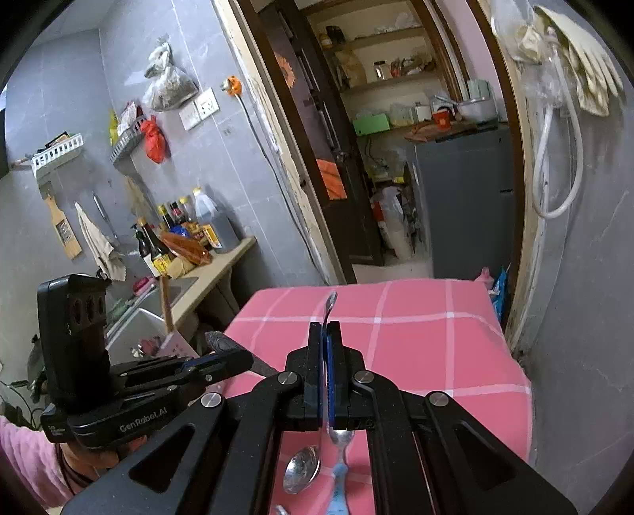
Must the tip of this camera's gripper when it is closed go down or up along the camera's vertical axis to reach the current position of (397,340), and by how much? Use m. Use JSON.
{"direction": "down", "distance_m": 0.057}

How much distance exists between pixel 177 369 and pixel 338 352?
14.9 centimetres

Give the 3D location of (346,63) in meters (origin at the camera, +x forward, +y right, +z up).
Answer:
(1.323, 0.203, 1.488)

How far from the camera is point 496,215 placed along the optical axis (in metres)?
0.847

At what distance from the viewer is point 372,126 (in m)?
1.474

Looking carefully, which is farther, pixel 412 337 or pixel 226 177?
pixel 226 177

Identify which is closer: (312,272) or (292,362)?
(292,362)

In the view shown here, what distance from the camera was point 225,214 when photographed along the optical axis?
2.570 feet

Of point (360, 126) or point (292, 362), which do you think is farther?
point (360, 126)

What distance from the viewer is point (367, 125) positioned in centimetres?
148.1

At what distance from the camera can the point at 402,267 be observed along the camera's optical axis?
161.0 centimetres

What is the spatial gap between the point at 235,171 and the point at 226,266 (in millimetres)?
309

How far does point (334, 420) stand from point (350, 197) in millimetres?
1501

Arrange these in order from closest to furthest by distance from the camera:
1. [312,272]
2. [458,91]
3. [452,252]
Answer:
[312,272] → [452,252] → [458,91]

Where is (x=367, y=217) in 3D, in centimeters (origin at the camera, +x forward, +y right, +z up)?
(153.2, 31.4, 32.0)

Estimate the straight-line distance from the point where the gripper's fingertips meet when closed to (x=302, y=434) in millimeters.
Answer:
198

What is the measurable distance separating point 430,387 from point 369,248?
4.755ft

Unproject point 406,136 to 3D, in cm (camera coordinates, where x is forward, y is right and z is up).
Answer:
(99.9, 42.4, 62.7)

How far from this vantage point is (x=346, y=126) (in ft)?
4.396

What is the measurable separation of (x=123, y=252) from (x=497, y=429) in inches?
49.10

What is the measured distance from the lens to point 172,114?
2.093 ft

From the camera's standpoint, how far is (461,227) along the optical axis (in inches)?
36.83

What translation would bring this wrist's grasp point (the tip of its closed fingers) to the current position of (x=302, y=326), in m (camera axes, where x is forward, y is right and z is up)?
(0.250, -0.026, -0.057)

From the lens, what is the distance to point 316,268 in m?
0.861

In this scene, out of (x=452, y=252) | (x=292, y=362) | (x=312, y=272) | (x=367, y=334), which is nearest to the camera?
(x=292, y=362)

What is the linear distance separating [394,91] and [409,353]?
1881 mm

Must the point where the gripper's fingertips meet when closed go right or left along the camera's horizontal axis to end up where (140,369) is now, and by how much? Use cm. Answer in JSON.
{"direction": "left", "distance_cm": 14.5}
